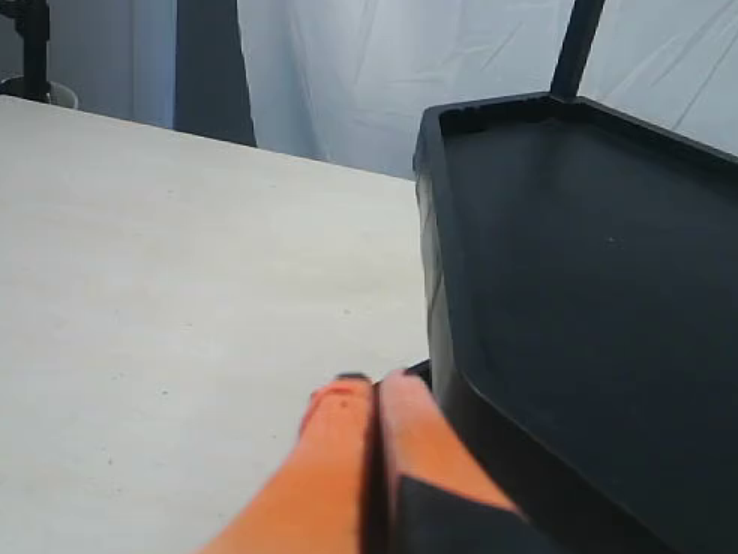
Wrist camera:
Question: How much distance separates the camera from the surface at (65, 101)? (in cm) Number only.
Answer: 86.4

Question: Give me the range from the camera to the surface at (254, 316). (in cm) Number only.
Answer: 49.4

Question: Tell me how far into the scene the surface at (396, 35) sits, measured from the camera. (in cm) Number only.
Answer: 87.4

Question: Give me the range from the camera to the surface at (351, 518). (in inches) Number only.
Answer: 3.0

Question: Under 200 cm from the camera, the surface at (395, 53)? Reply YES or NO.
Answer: YES

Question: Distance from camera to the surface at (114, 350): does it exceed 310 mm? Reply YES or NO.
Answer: YES

